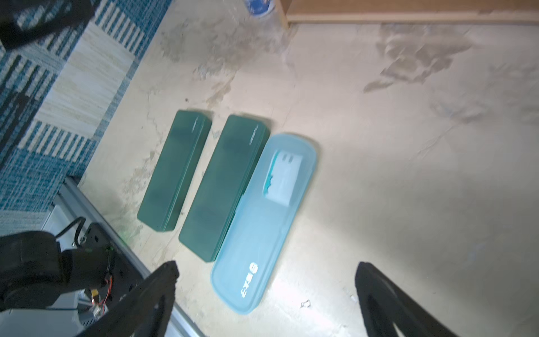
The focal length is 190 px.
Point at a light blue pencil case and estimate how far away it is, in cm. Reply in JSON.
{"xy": [270, 201], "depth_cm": 24.6}
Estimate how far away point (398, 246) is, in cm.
19.6
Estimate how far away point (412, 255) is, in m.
0.189
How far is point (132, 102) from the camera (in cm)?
48.1
